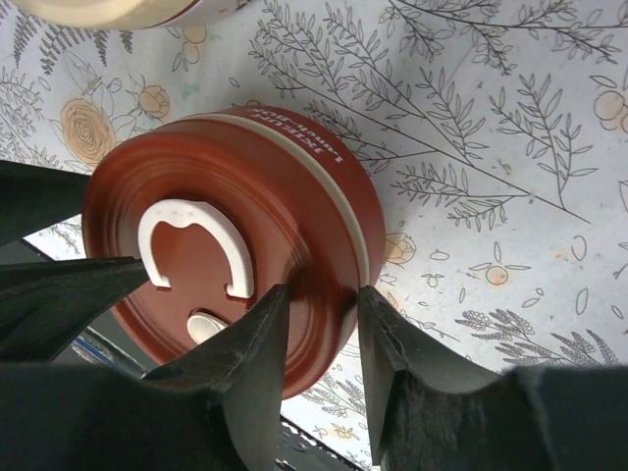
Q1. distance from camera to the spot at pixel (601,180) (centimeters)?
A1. 15.1 centimeters

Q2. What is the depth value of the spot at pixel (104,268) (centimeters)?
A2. 15.3 centimeters

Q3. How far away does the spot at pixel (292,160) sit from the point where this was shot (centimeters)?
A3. 14.1 centimeters

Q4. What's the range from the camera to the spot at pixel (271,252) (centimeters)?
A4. 14.0 centimeters

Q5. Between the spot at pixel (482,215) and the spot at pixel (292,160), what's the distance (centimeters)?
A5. 8.5 centimeters

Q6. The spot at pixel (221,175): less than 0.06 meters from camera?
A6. no

